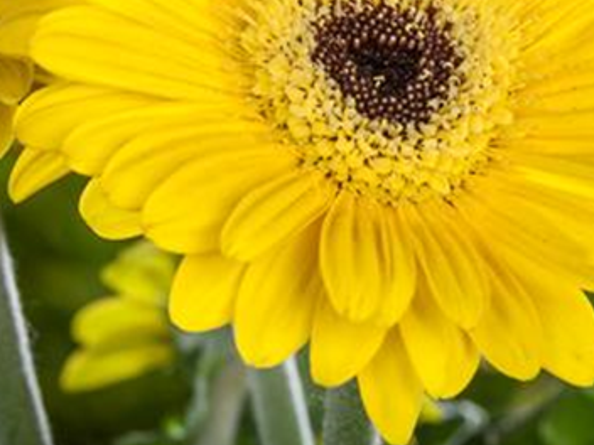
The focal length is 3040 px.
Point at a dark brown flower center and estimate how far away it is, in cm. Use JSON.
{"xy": [388, 58], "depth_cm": 43.1}
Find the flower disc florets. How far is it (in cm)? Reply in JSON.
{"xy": [378, 66], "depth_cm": 43.0}
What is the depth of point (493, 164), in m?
0.399
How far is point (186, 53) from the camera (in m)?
0.389
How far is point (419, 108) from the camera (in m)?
0.426
